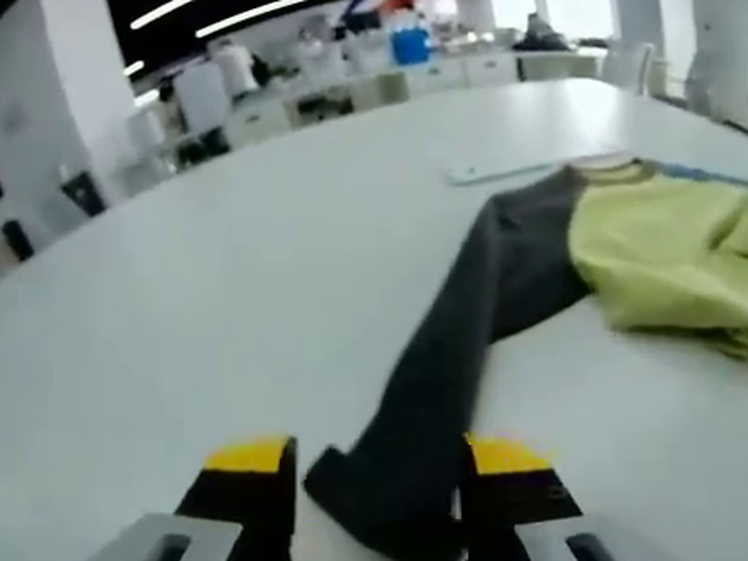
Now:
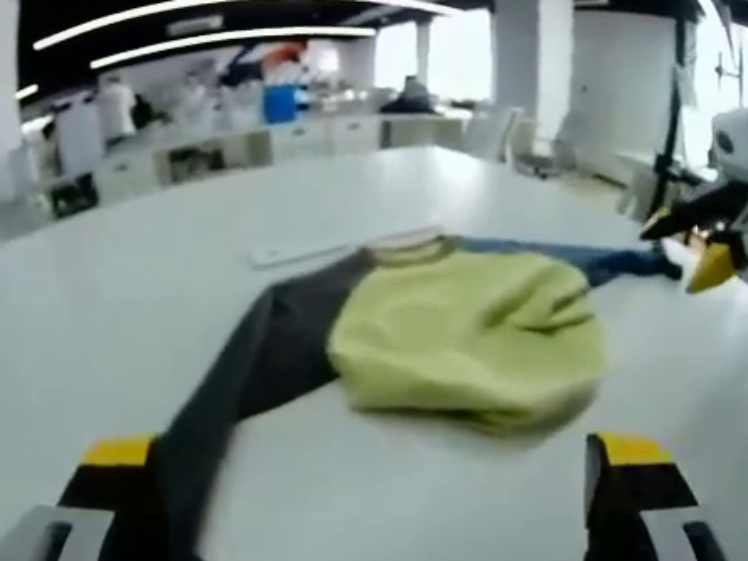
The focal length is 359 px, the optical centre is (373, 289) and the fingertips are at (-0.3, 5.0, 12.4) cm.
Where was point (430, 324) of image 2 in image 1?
[665, 241]
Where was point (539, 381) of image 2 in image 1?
out of view
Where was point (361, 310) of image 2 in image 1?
[592, 225]
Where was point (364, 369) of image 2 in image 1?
[628, 281]
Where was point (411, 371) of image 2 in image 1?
[673, 284]
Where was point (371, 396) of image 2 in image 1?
[636, 311]
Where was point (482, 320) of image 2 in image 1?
[709, 241]
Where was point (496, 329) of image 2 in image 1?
[717, 252]
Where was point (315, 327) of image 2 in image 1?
[547, 242]
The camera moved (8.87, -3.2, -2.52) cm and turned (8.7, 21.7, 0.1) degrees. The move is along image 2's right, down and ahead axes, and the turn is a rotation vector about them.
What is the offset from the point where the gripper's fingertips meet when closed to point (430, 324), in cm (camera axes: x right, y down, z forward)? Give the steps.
In image 1: (665, 241)
Lens distortion: too large to triangulate
Depth ≈ 33.2 cm
Right of the camera = (x − centre x) × depth ÷ focal length = (430 − 373) × 33.2 ÷ 359 = 5.3 cm
Down from the camera = (y − centre y) × depth ÷ focal length = (324 − 289) × 33.2 ÷ 359 = 3.2 cm
From the fingertips = (right, down, depth) − fingertips = (5.3, 3.2, 33.2) − (-0.3, 5.0, 12.4) = (5.6, -1.8, 20.8) cm
Between the fingers? no
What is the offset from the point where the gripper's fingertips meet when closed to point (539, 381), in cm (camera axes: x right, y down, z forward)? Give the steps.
In image 1: out of view, so can't triangulate
Depth ≈ 25.1 cm
Right of the camera ≈ 12.9 cm
Down from the camera ≈ 7.2 cm
From the fingertips = (right, down, depth) − fingertips = (12.9, 7.2, 25.1) − (-0.3, 5.0, 12.4) = (13.2, 2.2, 12.7) cm
Between the fingers? no
